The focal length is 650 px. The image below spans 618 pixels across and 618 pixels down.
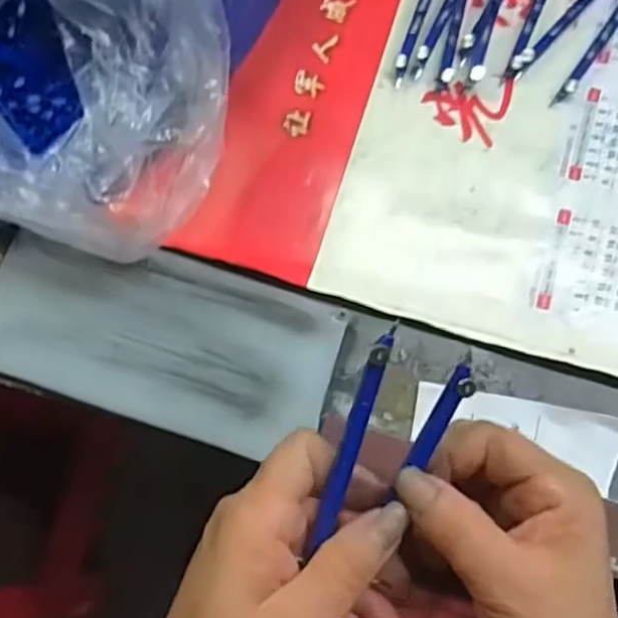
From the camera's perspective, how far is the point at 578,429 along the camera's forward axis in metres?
0.345

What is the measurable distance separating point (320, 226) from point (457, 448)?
0.553 ft

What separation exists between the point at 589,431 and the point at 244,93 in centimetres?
28.0

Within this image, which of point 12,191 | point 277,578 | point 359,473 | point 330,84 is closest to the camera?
point 277,578

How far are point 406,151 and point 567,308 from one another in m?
0.131

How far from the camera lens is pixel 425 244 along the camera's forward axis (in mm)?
372

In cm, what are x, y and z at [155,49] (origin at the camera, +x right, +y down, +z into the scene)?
(-8.8, -14.9, 37.9)

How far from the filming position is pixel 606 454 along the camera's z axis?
13.43 inches

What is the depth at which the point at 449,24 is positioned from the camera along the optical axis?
404mm

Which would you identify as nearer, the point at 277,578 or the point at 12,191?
the point at 277,578

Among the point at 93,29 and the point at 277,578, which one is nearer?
the point at 277,578

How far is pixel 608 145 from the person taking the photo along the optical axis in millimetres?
390

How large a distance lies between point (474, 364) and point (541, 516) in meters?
0.125

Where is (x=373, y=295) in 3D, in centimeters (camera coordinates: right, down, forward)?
(3.7, -0.8, 36.4)

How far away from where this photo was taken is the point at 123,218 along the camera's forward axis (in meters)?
0.336

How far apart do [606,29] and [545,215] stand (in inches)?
5.09

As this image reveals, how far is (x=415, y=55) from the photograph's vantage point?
1.310ft

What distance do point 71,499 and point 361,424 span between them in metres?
0.686

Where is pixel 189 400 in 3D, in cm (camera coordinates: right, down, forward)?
(-6.5, 5.0, 35.3)

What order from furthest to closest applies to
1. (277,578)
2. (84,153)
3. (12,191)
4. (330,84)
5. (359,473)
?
(330,84), (84,153), (12,191), (359,473), (277,578)

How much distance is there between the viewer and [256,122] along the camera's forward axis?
396mm

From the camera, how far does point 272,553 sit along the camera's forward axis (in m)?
0.232

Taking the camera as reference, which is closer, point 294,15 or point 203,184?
point 203,184
